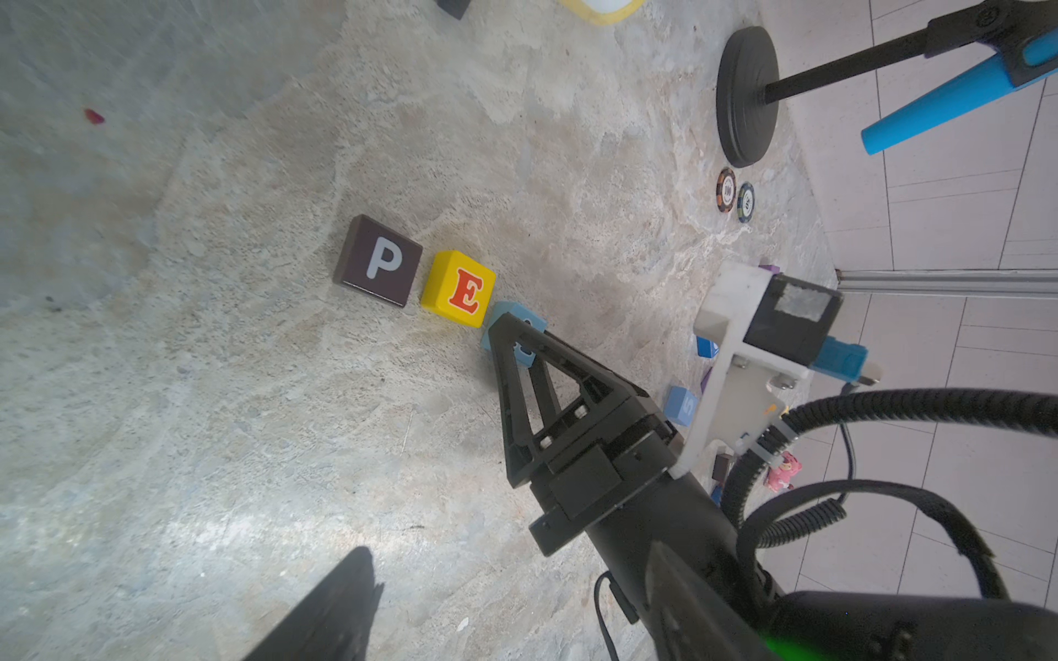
Seen from the camera, of the cube at <681, 402> and the block at <460, 283> the further one is the cube.
